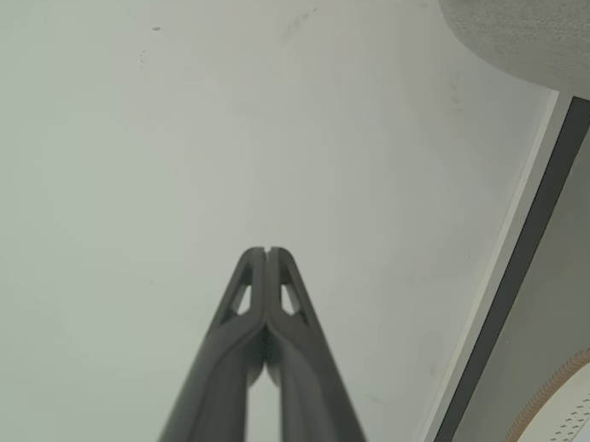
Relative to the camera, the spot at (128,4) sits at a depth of 474 mm.
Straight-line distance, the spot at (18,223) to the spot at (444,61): 626 mm.
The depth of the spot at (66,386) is 702 mm.
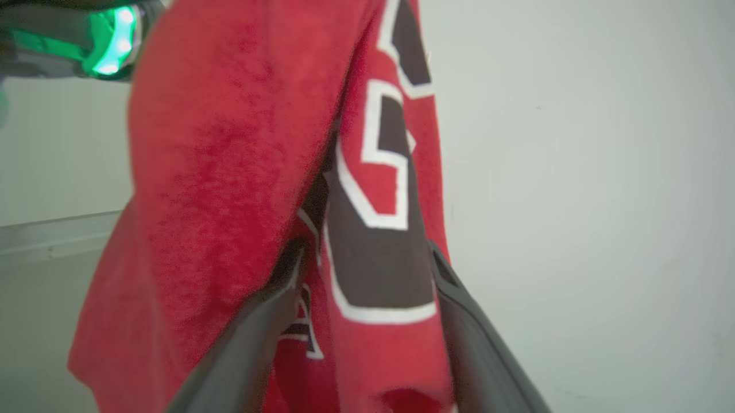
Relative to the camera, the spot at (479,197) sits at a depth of 469 mm.
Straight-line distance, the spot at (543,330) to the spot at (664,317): 157 mm.
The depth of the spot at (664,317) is 359 mm.
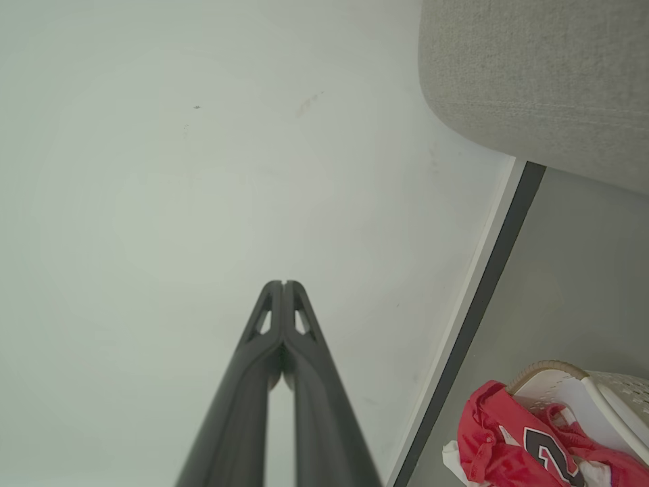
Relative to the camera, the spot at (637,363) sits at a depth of 446 mm.
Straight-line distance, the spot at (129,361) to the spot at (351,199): 566 mm.
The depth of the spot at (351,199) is 589 mm.
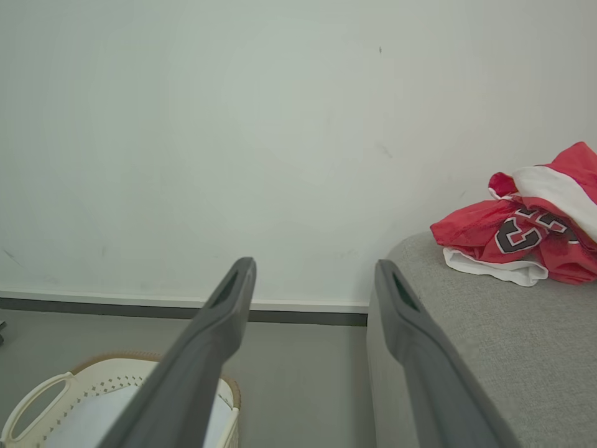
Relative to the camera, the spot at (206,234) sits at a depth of 686 mm.
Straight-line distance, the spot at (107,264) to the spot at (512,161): 922 mm.
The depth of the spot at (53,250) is 755 mm.
